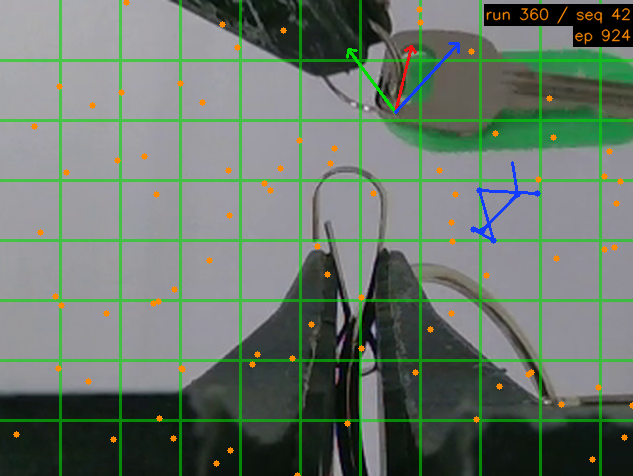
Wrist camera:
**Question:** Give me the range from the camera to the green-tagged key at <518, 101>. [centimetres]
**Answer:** 11.4

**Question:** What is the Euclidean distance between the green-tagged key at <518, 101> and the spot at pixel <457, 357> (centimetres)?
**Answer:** 4.5

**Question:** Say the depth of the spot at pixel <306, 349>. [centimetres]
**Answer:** 9.6

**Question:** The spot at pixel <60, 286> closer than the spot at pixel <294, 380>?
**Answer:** No

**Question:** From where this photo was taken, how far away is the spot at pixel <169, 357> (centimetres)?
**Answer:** 80.3

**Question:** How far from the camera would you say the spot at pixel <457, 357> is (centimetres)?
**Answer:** 9.1

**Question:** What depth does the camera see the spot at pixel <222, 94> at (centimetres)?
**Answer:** 71.6

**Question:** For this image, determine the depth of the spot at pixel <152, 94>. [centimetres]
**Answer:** 72.6

